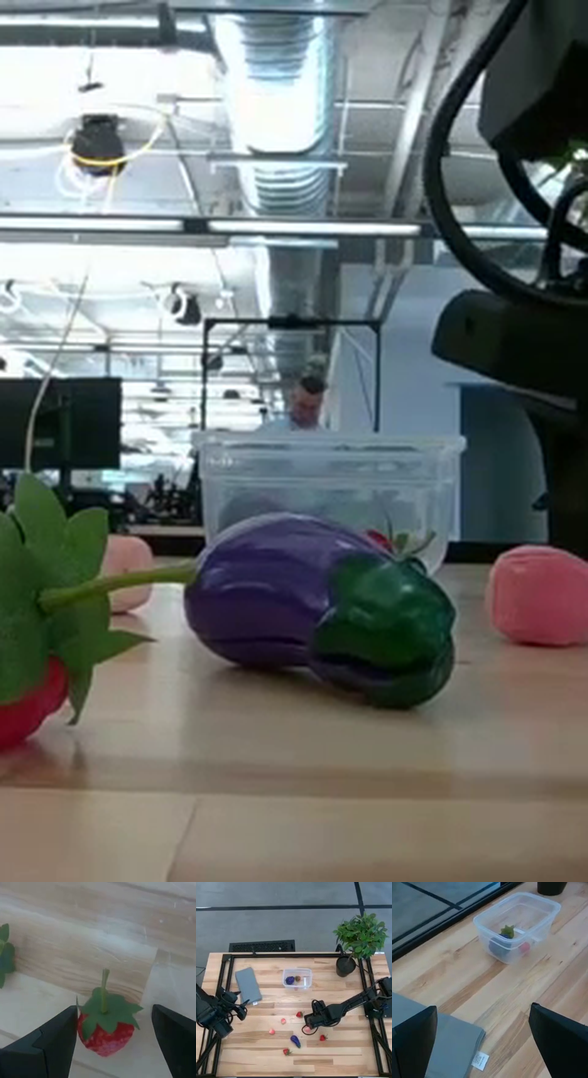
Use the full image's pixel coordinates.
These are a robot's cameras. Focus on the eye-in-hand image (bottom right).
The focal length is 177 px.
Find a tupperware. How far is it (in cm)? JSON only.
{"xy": [518, 919], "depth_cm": 47.3}
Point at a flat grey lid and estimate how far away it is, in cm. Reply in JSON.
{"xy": [453, 1041], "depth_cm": 29.2}
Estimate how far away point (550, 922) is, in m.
0.376
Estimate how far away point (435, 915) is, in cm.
223.8
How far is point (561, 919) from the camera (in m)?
0.483
